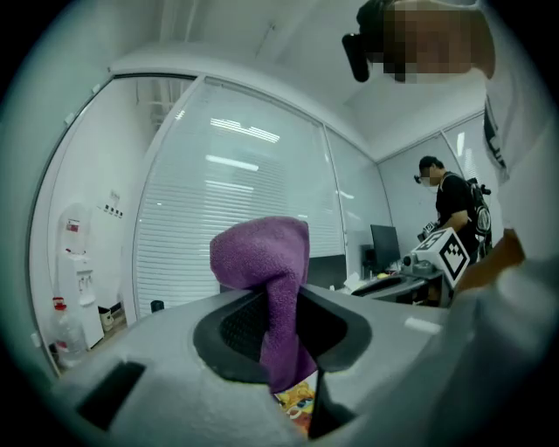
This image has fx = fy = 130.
In this photo, of the spot at (258, 153) and the spot at (301, 142), the one closer to the camera is the spot at (258, 153).
The distance from the camera to the spot at (311, 150) is 102.9cm.
Depth-wise, of the spot at (256, 251) and the spot at (243, 197), the nearer is the spot at (256, 251).
Of the pair the spot at (226, 171) and the spot at (327, 161), the one farther out is the spot at (327, 161).
